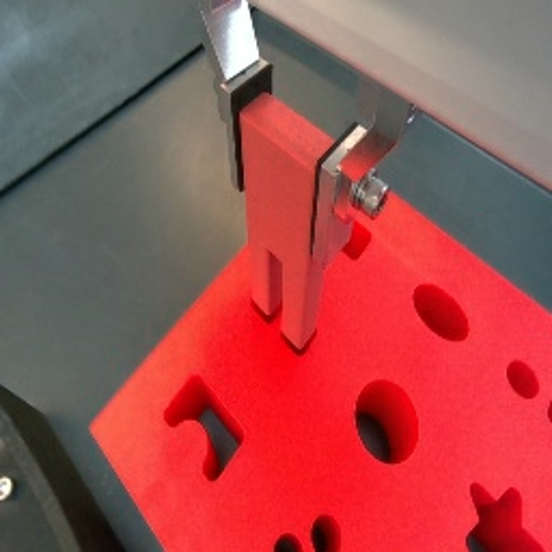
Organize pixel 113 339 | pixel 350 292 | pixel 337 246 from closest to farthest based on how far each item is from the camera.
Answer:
pixel 337 246 < pixel 350 292 < pixel 113 339

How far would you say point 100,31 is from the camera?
35.7cm

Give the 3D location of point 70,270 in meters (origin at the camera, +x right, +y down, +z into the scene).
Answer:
(-0.170, -0.003, 0.284)

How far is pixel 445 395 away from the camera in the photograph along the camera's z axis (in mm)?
193

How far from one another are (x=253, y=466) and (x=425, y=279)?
14.4 centimetres

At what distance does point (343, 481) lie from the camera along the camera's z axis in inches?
6.85

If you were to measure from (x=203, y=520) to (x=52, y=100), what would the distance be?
13.19 inches

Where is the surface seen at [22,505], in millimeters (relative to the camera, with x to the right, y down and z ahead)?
(-155, 108, 210)

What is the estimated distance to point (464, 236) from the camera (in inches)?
12.07

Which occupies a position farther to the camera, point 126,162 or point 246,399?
point 126,162

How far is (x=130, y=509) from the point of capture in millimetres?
211

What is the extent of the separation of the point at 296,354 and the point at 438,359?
0.086m

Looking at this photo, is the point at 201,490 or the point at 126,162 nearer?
the point at 201,490

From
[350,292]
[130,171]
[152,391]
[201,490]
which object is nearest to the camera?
[201,490]

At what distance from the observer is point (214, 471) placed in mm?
200

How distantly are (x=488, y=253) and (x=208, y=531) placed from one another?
0.935 ft

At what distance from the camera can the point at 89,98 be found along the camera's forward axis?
0.351 meters

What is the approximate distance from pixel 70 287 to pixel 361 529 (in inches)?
10.02

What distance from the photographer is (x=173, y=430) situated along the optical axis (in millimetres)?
183

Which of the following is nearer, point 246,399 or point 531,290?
point 246,399

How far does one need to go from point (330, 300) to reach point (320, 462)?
0.246 ft

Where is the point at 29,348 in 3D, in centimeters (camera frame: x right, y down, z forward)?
(-18.4, 4.2, 25.4)

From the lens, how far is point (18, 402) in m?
0.203
